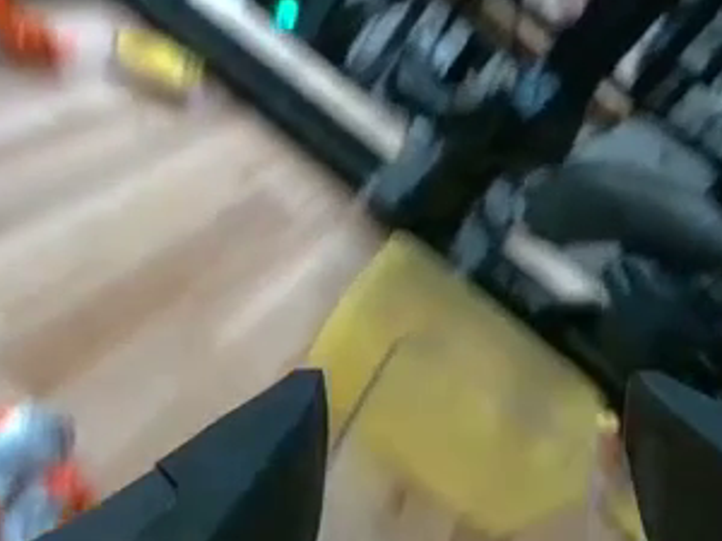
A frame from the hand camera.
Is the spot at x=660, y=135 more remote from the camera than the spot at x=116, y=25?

yes

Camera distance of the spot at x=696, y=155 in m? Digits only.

1.78

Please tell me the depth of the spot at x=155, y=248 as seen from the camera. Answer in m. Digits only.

0.52

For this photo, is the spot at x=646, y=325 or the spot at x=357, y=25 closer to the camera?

spot at x=646, y=325

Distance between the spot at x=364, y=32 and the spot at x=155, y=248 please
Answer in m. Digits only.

2.30

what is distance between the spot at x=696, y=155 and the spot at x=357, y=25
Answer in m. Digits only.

1.09

